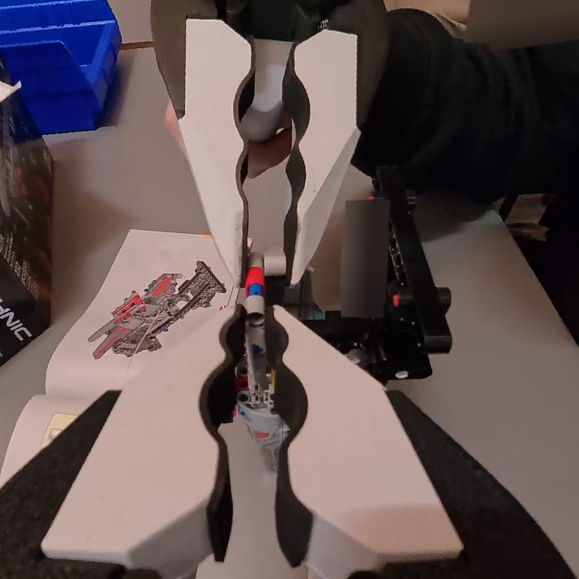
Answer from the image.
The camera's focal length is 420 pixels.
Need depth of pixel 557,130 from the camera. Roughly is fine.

0.38 meters

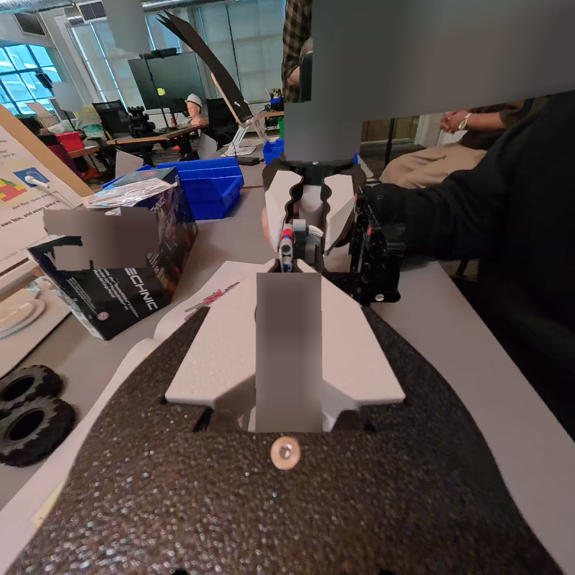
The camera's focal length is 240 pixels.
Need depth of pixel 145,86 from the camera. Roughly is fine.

4.39 meters

